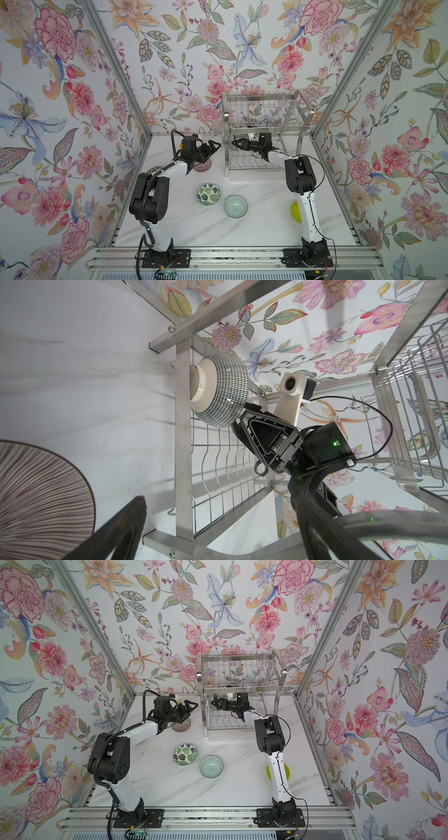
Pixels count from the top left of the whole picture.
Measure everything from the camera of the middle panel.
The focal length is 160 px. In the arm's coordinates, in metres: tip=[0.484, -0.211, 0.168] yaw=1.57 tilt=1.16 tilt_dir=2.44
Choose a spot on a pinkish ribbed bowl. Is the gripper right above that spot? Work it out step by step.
Pinkish ribbed bowl: pixel (41, 493)
Going straight down, the gripper lands at: (103, 491)
Gap right in the picture ≈ -0.053 m
Gap up in the picture ≈ 0.004 m
Picture right, in the arm's axes = (cos(yaw), sin(yaw)) = (cos(1.57), sin(1.57)) = (0.001, 1.000)
Picture up, in the arm's axes = (-sin(yaw), cos(yaw)) = (-1.000, 0.001)
Move = gap right × picture right + gap up × picture up = -0.053 × (0.001, 1.000) + 0.004 × (-1.000, 0.001) = (-0.004, -0.053) m
New position = tip + move = (0.484, -0.211) + (-0.004, -0.053) = (0.480, -0.264) m
Distance to move = √((-0.004)² + (-0.053)²) = 0.053 m
Lined up (within 0.02 m)? 0.053 ≥ 0.02, so no
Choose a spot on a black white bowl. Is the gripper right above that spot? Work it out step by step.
Black white bowl: pixel (217, 391)
Going straight down, the gripper lands at: (103, 491)
Gap right in the picture ≈ 0.067 m
Gap up in the picture ≈ 0.112 m
Picture right, in the arm's axes = (cos(yaw), sin(yaw)) = (cos(1.57), sin(1.57)) = (0.001, 1.000)
Picture up, in the arm's axes = (-sin(yaw), cos(yaw)) = (-1.000, 0.001)
Move = gap right × picture right + gap up × picture up = 0.067 × (0.001, 1.000) + 0.112 × (-1.000, 0.001) = (-0.112, 0.067) m
New position = tip + move = (0.484, -0.211) + (-0.112, 0.067) = (0.372, -0.144) m
Distance to move = √((-0.112)² + 0.067²) = 0.131 m
Lined up (within 0.02 m)? 0.131 ≥ 0.02, so no
